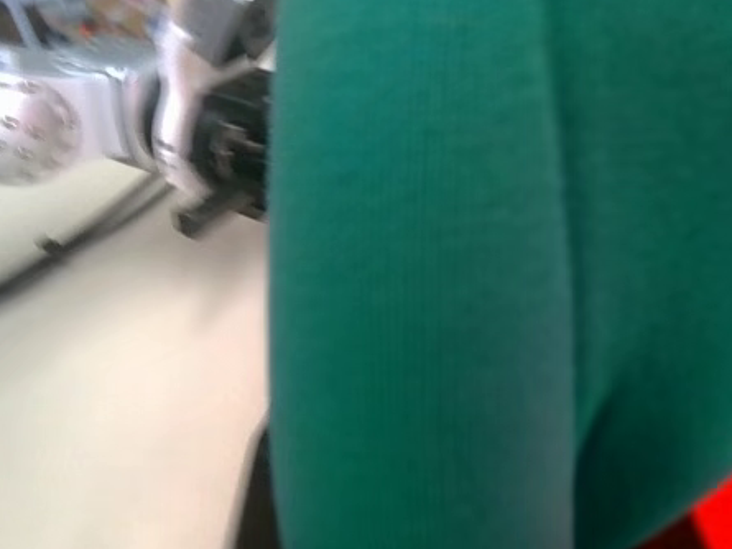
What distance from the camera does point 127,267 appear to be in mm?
395

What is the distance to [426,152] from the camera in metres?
0.051

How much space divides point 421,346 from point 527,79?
0.075ft

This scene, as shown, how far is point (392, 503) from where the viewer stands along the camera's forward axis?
5.3 centimetres

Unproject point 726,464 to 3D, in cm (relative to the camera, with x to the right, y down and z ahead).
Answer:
(3.4, 1.8, 6.0)

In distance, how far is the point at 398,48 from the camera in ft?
0.165

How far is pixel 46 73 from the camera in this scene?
0.334 m

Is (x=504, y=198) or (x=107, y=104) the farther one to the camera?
(x=107, y=104)

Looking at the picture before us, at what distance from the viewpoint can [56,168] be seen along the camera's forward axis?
13.92 inches

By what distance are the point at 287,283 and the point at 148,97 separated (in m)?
0.314

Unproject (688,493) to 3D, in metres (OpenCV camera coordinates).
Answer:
(0.031, 0.021, 0.061)

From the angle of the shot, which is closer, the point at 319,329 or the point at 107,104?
the point at 319,329

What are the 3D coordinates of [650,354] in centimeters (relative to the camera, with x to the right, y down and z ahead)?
(2.6, 0.7, 5.7)

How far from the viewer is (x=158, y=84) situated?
13.04 inches

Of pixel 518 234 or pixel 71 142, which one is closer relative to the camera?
pixel 518 234

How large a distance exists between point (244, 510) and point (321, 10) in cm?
4.6

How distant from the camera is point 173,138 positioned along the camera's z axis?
0.320 metres

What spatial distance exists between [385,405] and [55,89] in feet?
1.116

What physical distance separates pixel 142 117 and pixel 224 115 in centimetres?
6.9

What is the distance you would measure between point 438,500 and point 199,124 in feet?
0.928

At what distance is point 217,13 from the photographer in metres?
0.263
